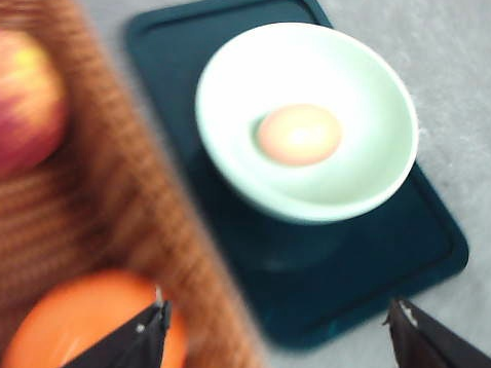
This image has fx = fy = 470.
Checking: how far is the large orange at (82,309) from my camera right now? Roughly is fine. 0.21 metres
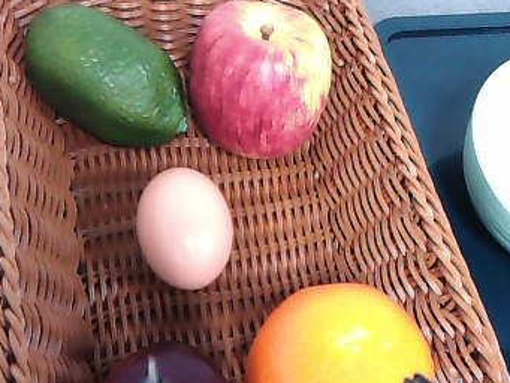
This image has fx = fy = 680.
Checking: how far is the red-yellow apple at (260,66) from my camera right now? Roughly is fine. 0.31 metres
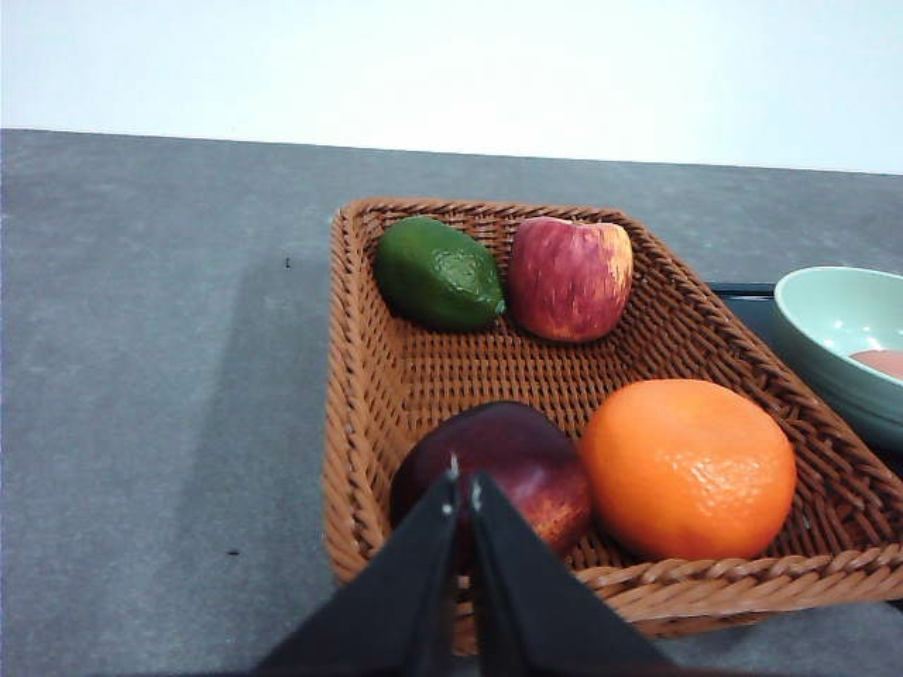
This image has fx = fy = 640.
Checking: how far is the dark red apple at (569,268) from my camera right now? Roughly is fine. 0.34 metres
